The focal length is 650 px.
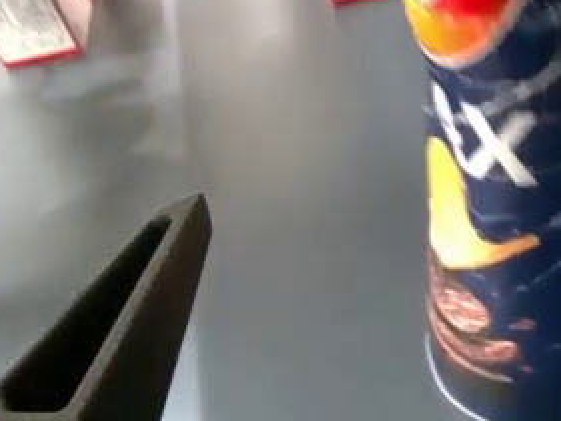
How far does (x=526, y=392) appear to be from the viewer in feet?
0.580

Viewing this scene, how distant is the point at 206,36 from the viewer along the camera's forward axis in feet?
1.353

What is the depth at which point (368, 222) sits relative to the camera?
267mm

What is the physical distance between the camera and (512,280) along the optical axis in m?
0.150

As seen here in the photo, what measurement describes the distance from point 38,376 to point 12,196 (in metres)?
0.266

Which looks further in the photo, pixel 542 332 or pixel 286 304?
pixel 286 304

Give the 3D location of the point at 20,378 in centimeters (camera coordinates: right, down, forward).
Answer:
(-3.1, 2.0, 8.6)

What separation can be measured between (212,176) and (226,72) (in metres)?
0.088

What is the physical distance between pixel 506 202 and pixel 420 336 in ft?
0.317

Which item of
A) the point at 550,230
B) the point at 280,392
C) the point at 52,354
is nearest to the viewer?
the point at 52,354

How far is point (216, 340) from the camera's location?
0.243 metres

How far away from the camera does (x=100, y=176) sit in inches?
13.06

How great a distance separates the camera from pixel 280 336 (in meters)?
0.237

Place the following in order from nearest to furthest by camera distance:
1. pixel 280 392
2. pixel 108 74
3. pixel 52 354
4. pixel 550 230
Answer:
1. pixel 52 354
2. pixel 550 230
3. pixel 280 392
4. pixel 108 74

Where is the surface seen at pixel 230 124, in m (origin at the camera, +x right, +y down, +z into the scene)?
(-0.023, -0.042, 0.338)

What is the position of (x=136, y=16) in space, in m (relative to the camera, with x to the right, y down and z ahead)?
(-0.089, -0.124, 0.451)

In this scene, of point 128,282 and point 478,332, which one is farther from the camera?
point 478,332

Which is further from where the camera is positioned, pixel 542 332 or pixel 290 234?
pixel 290 234

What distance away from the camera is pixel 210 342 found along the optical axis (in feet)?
0.799

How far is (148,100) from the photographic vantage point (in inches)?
14.67

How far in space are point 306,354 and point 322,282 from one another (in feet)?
0.104

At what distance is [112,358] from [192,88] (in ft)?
0.974

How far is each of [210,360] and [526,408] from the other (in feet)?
0.364
